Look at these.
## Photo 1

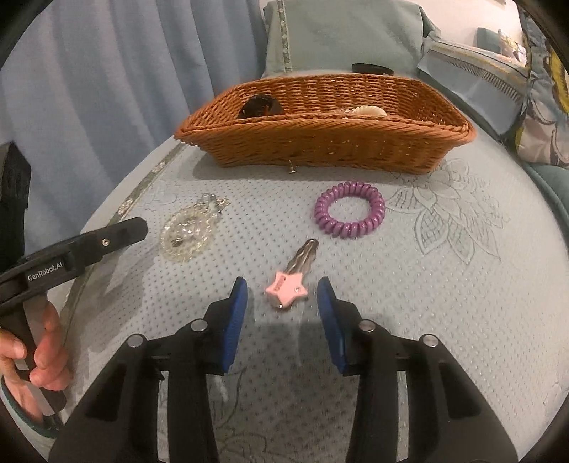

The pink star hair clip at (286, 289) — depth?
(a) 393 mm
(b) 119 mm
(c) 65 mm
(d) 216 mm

(b) 119 mm

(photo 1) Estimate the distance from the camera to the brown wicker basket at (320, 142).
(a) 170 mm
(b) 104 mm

(a) 170 mm

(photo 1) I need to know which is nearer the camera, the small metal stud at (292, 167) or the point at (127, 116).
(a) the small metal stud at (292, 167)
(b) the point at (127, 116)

(a) the small metal stud at (292, 167)

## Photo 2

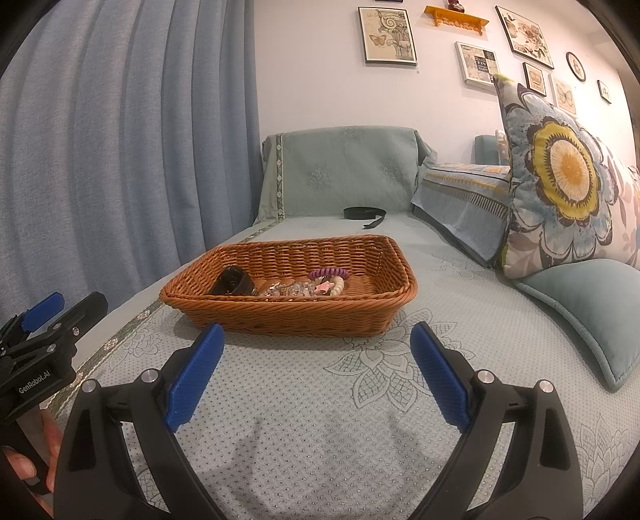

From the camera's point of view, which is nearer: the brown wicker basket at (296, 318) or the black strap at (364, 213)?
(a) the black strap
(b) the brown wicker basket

(b) the brown wicker basket

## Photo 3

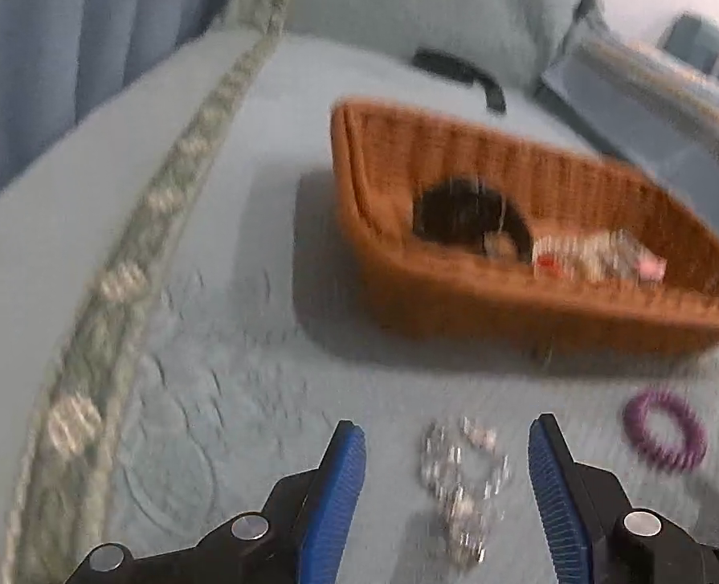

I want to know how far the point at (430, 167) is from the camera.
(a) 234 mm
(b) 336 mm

(b) 336 mm

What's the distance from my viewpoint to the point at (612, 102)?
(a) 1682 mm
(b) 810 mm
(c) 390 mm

(b) 810 mm

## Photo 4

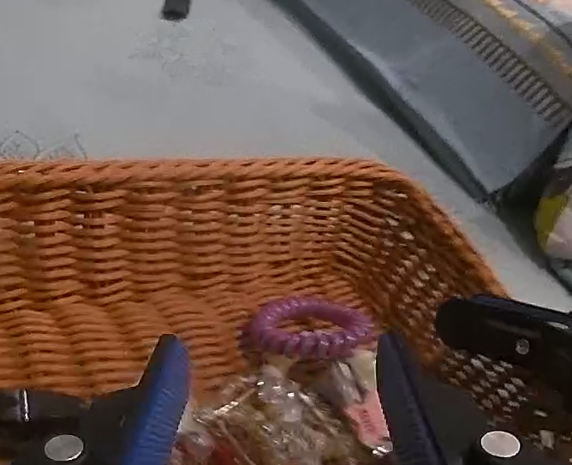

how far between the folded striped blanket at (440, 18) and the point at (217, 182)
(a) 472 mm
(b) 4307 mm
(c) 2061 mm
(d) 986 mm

(a) 472 mm

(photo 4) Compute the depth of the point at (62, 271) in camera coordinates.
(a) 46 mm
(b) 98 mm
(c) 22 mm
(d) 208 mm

(d) 208 mm

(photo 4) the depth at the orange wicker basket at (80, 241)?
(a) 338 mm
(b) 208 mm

(b) 208 mm

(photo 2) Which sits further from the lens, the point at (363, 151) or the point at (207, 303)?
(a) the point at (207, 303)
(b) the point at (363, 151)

(b) the point at (363, 151)

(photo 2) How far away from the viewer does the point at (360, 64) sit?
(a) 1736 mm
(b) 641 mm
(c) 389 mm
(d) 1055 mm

(d) 1055 mm

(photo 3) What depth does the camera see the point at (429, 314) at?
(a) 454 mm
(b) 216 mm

(b) 216 mm

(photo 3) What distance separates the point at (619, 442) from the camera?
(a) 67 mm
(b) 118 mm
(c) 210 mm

(c) 210 mm

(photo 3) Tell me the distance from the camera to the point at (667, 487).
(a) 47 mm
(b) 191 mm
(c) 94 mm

(b) 191 mm

